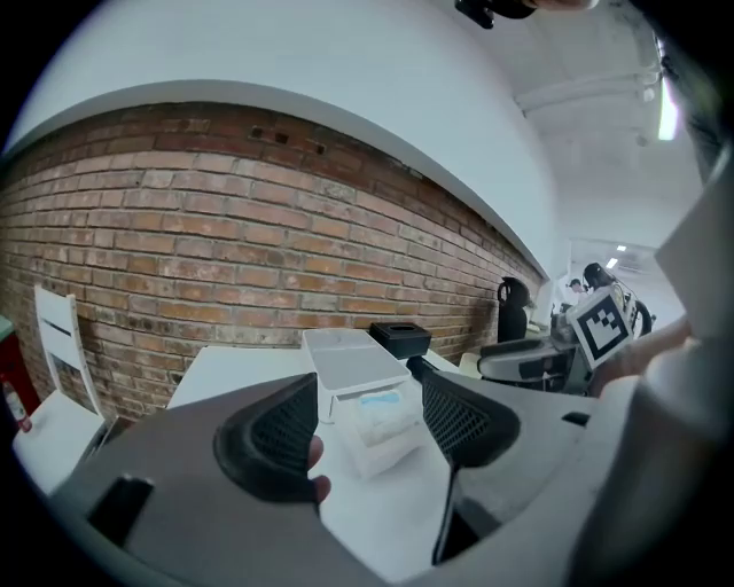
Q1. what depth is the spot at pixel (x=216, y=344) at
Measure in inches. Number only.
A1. 15.3

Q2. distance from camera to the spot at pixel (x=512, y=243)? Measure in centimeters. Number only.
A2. 101.0

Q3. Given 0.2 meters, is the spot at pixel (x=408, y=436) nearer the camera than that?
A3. nope

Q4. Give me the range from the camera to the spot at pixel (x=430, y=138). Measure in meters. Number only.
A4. 0.421

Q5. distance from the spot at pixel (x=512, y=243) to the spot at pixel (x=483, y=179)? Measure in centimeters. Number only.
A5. 69.9

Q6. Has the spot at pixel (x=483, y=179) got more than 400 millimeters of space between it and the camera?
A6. yep

